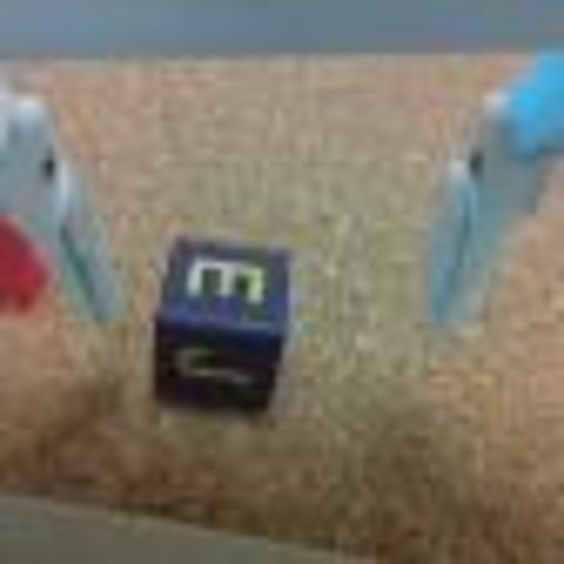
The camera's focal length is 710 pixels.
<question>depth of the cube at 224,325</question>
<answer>7.3 inches</answer>
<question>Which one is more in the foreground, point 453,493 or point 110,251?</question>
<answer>point 453,493</answer>
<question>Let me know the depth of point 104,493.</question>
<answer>7.3 inches</answer>
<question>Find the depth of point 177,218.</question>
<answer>10.4 inches</answer>
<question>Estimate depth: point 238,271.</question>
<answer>7.8 inches</answer>
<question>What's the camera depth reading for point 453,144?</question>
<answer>13.0 inches</answer>
